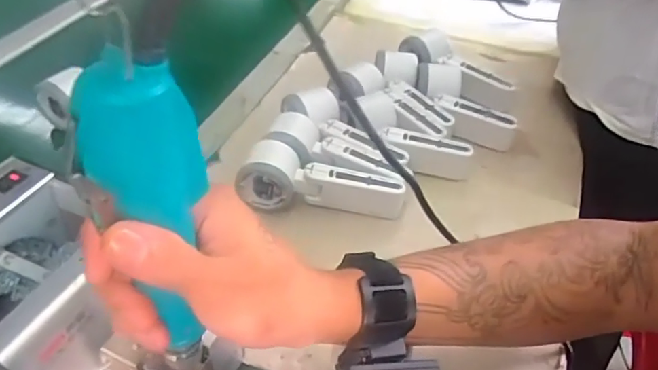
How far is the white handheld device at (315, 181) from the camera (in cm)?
56.2
